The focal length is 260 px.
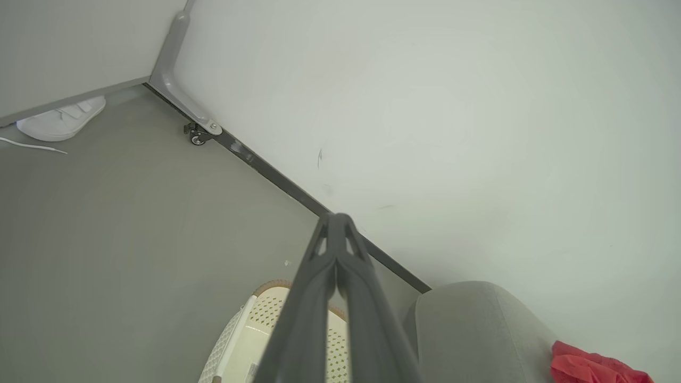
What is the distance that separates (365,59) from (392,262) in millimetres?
664

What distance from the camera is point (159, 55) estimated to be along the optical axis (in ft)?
1.882

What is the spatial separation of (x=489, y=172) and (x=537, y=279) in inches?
19.24

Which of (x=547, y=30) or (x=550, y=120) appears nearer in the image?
(x=547, y=30)

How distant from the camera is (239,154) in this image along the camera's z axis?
754 mm

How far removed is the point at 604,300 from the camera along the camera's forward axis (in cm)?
87.0

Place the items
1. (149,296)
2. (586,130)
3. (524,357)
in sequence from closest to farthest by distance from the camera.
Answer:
1. (149,296)
2. (524,357)
3. (586,130)

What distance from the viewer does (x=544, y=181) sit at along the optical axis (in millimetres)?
665

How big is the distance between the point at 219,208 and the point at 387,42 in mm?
534

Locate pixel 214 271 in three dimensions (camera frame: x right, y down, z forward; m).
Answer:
(-0.253, 0.178, 0.519)

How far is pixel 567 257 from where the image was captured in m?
0.787

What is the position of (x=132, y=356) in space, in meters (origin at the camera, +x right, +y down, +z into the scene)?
(-0.304, 0.254, 0.359)

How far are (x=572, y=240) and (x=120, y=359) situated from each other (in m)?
1.090

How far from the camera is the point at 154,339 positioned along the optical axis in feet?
1.275

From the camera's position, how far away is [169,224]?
512 mm

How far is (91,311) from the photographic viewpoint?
1.172ft

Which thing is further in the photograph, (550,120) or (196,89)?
(196,89)
